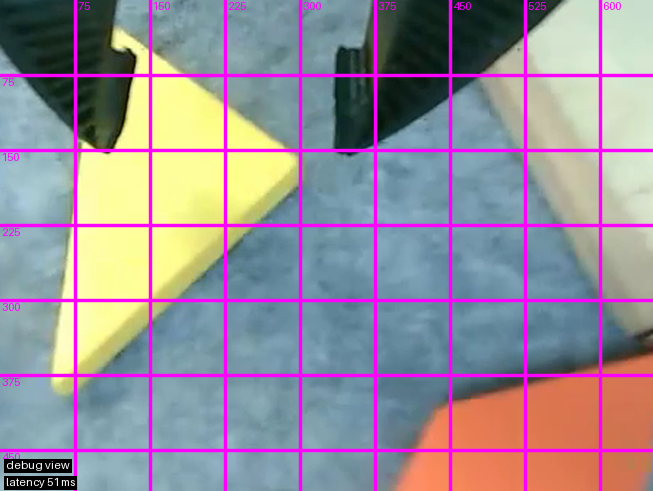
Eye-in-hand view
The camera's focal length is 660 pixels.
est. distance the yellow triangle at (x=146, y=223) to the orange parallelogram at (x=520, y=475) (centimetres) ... 8.6
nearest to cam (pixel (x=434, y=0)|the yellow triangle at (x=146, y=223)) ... pixel (x=434, y=0)
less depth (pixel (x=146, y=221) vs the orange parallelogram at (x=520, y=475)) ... orange parallelogram at (x=520, y=475)
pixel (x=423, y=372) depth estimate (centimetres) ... 13.0
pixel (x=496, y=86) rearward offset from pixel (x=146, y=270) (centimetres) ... 3.2
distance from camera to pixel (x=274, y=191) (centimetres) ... 14.4
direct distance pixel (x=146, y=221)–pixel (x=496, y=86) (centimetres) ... 8.9
